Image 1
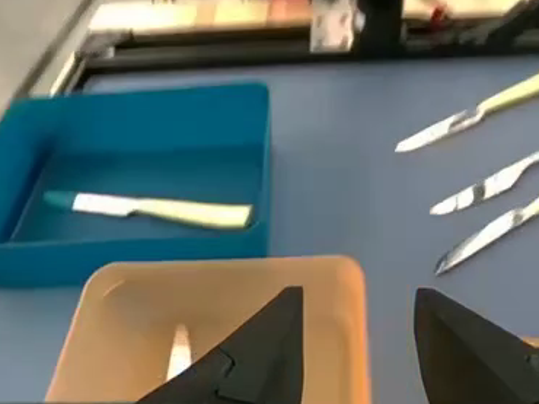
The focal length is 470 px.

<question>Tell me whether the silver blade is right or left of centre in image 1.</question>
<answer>right</answer>
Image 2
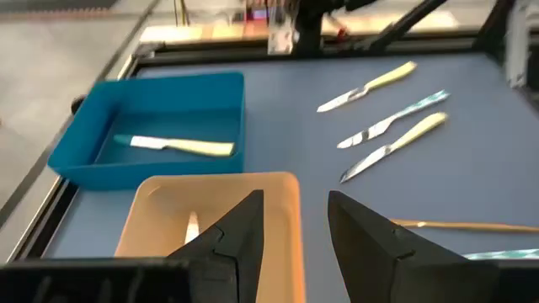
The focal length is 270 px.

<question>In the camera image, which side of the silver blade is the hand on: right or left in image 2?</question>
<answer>left</answer>
